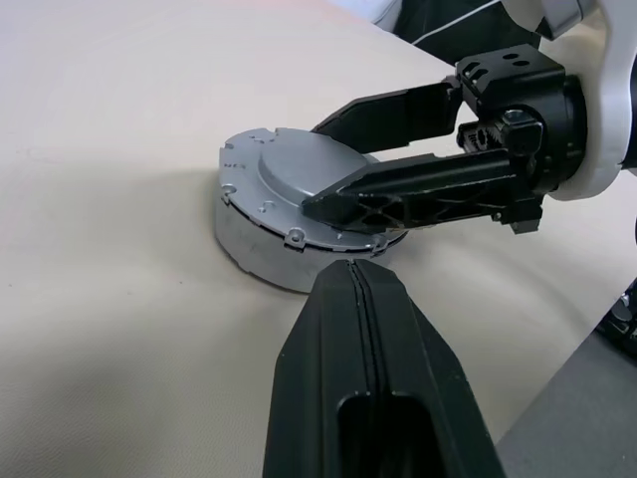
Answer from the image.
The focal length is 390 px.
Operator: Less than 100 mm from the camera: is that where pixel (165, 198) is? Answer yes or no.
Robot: no
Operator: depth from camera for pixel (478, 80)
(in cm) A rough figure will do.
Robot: 15 cm
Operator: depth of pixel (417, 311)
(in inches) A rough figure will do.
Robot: 3 in
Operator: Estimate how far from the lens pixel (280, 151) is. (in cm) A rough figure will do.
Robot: 17 cm
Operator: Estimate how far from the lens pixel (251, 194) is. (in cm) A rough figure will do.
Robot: 16 cm
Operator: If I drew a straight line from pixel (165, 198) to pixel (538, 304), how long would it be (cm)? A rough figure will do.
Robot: 21 cm
